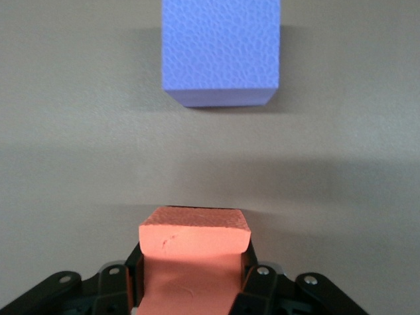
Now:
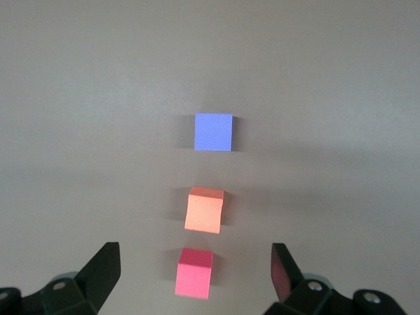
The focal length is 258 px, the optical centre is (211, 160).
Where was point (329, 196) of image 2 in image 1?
out of view
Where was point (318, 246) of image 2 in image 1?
out of view
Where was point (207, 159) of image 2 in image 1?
[209, 137]
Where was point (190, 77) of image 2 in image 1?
out of view
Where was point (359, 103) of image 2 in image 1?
out of view
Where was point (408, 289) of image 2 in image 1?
out of view
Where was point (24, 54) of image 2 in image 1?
out of view
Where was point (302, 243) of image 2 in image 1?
out of view
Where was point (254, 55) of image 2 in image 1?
out of view
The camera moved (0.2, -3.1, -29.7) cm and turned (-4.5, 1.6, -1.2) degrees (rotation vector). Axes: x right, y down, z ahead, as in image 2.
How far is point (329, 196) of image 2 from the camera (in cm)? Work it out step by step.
In image 1: out of view, so can't triangulate
Depth by eye ≈ 48.6 cm
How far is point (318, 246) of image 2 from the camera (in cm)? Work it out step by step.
In image 1: out of view, so can't triangulate
Depth by eye ≈ 50.1 cm
